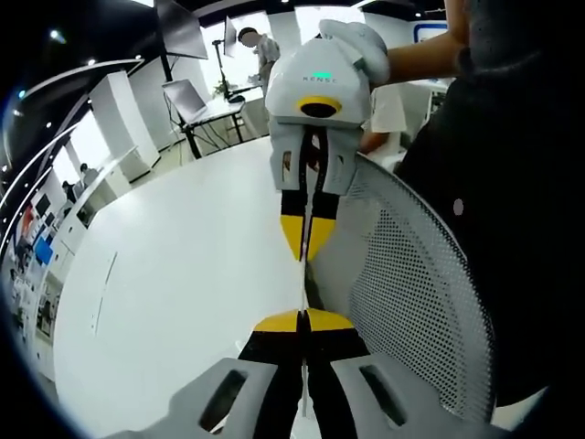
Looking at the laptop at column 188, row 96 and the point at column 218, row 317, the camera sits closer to the point at column 218, row 317.
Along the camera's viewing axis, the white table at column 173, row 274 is 33.4 centimetres out.
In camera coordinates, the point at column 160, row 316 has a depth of 26.7 centimetres.
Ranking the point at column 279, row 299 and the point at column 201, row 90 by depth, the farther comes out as the point at column 201, row 90.
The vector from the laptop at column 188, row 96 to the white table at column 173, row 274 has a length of 89.7 centimetres.
